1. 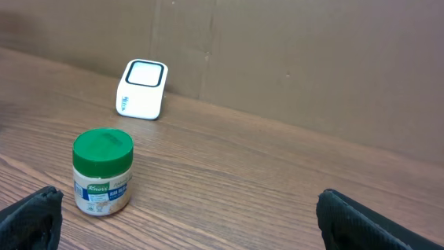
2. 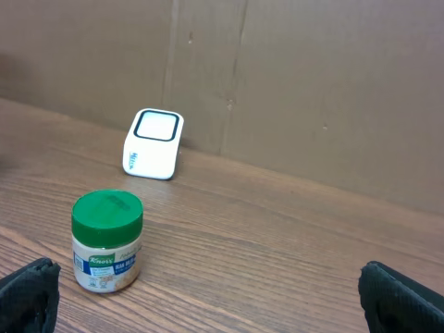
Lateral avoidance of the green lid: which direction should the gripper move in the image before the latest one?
right
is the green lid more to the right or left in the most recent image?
left
